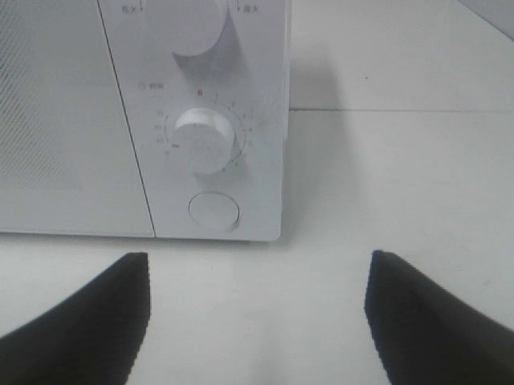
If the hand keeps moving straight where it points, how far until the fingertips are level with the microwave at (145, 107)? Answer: 5.2 in
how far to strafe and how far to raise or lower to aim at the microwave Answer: left 2.4 in; up 1.0 in
